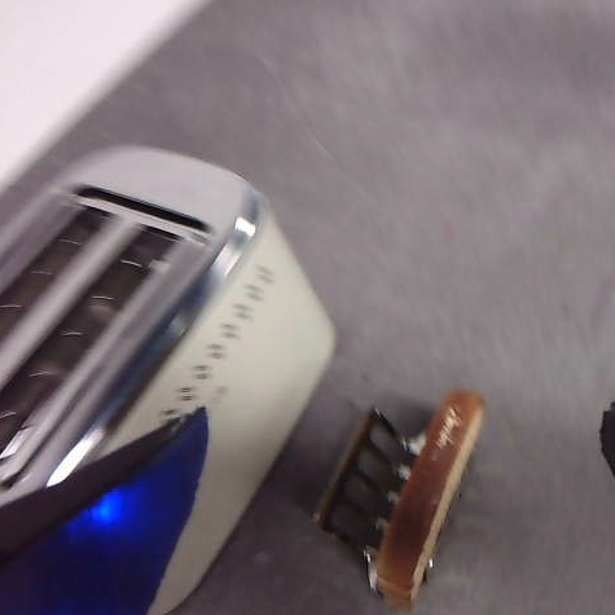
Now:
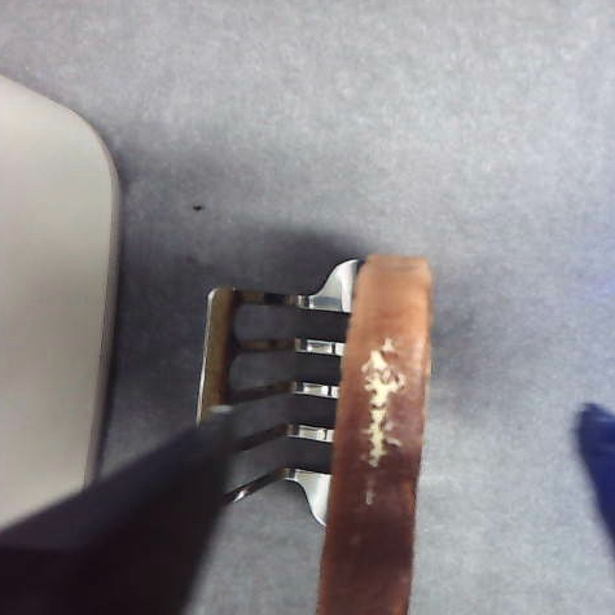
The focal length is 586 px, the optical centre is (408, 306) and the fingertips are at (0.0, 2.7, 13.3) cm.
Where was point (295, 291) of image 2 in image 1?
[404, 431]
